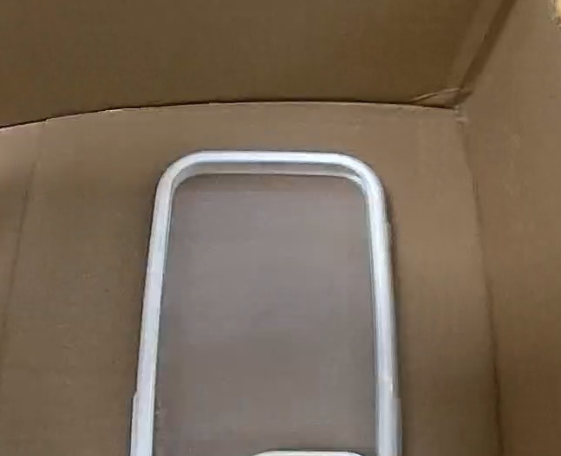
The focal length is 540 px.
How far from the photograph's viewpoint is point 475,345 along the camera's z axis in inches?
7.11

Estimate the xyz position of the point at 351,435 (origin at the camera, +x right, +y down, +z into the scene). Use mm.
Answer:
(24, 66, 160)

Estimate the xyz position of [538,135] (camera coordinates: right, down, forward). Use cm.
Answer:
(8.4, -3.4, 15.9)

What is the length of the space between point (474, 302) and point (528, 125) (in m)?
0.069

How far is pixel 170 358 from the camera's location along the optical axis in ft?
0.557

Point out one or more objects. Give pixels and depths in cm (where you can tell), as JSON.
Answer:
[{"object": "clear phone case", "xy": [264, 367]}, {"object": "cardboard box", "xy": [251, 21], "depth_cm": 18.8}]

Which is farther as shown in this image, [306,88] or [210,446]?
[306,88]

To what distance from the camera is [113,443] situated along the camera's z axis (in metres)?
0.158

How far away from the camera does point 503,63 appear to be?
0.183m

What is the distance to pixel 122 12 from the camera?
0.590 feet

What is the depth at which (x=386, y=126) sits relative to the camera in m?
0.219

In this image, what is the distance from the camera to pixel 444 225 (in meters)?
0.200

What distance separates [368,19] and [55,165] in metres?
0.138

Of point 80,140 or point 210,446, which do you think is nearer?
point 210,446

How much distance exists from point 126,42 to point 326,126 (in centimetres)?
8.7

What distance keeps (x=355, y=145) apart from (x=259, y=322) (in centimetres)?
8.4

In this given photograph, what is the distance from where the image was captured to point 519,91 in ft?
0.561
